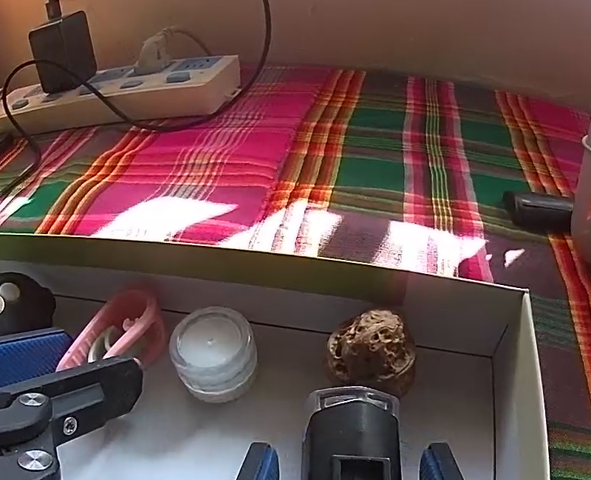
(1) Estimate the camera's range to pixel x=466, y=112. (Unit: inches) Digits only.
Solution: 12.7
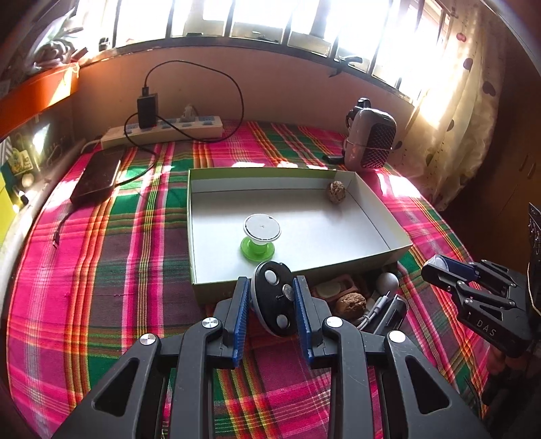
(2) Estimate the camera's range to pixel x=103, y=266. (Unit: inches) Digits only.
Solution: 6.0
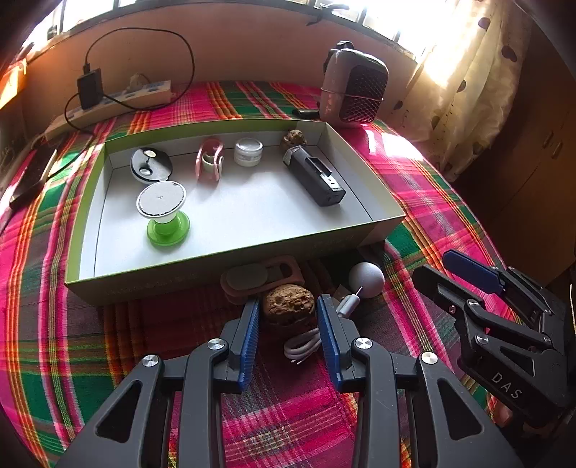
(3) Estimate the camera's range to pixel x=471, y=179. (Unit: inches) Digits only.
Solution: 23.7
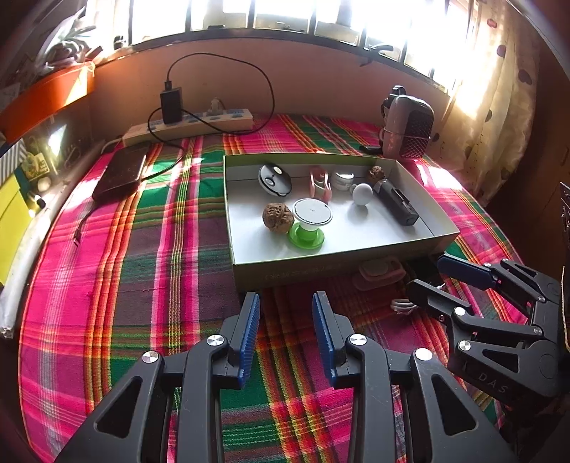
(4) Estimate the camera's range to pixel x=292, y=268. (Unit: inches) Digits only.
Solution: 5.8
